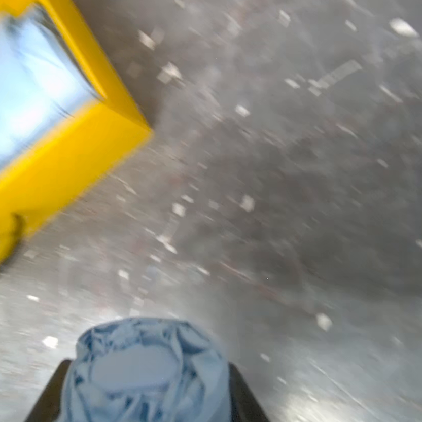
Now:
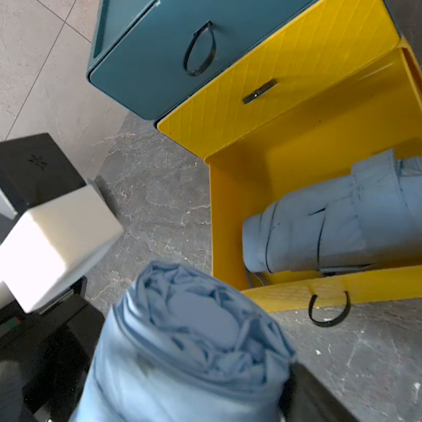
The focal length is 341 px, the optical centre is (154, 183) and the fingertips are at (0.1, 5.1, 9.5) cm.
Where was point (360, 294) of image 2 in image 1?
[38, 206]
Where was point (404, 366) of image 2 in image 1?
[107, 261]
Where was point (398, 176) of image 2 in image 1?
[12, 36]
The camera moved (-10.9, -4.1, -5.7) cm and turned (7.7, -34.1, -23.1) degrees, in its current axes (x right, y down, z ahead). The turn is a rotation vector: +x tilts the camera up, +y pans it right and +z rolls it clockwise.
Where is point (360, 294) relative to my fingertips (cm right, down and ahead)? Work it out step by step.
Same point in image 1: (38, 206)
Lens distortion: small
Without the rotation = (38, 206) rotated by (-7.7, 34.1, 23.1) degrees = (233, 246)
Shift in x = 233 - 360 = -127 px
Pixels from centre = 233 - 154 = 79 px
Depth = (focal length * move right - pixels from centre * move ahead) / shift = (341 * (-10.9) - 79 * (-5.7)) / (-127) = (-3716.9 - (-450.3)) / (-127) = -3266.6 / (-127) = 25.7 cm
Right of the camera ~ 15.6 cm
Down from the camera ~ 7.8 cm
Offset = (right, down, depth) - fingertips = (15.6, 7.8, 25.7) - (0.1, 5.1, 9.5) = (15.5, 2.7, 16.2) cm
If I closed now, would that point be between the fingertips? no
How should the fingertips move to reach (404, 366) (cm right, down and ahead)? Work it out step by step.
Same point in image 1: (107, 261)
Lens distortion: small
Without the rotation = (107, 261) rotated by (-7.7, 34.1, 23.1) degrees = (276, 335)
Shift in x = 276 - 404 = -128 px
Pixels from centre = 276 - 154 = 122 px
Depth = (focal length * move right - pixels from centre * move ahead) / shift = (341 * (-10.9) - 122 * (-5.7)) / (-128) = (-3716.9 - (-695.4)) / (-128) = -3021.5 / (-128) = 23.6 cm
Right of the camera ~ 17.4 cm
Down from the camera ~ 11.8 cm
Offset = (right, down, depth) - fingertips = (17.4, 11.8, 23.6) - (0.1, 5.1, 9.5) = (17.3, 6.7, 14.1) cm
If I closed now, would that point be between the fingertips? no
